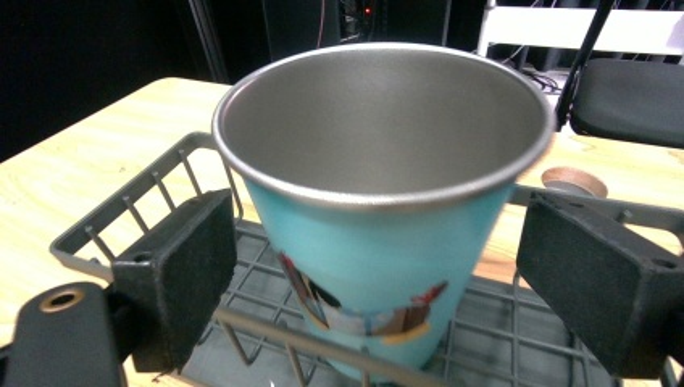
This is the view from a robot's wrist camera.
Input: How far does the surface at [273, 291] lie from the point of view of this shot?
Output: 21.9 centimetres
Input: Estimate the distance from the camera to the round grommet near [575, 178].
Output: 30.6 centimetres
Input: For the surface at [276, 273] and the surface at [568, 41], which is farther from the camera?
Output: The surface at [568, 41]
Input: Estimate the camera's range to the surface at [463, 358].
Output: 17.1 centimetres
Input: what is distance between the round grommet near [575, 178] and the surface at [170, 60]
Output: 138.7 centimetres
